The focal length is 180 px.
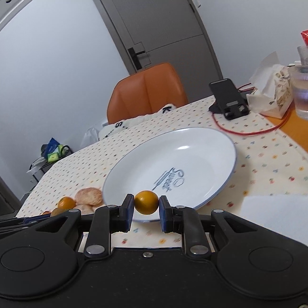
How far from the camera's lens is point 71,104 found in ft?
5.664

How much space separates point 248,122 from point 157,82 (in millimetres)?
594

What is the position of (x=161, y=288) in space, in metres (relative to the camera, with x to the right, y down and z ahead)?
(0.002, 0.038, 0.040)

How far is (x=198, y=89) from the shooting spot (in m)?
1.716

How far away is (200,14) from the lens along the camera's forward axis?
1266mm

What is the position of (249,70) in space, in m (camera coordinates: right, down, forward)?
(0.706, -0.614, 1.065)

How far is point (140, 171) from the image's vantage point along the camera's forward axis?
319 millimetres

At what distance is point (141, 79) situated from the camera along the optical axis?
2.888 ft

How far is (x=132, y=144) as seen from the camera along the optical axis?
0.472 meters

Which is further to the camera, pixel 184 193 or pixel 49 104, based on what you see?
pixel 49 104

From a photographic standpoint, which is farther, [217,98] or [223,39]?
[223,39]

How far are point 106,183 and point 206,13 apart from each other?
1.668 m

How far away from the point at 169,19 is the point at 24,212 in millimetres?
1843

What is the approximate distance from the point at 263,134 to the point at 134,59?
5.240 ft

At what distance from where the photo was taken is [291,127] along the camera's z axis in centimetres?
25.8

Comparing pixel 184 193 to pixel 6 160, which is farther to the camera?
pixel 6 160

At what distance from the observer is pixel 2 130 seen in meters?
1.761
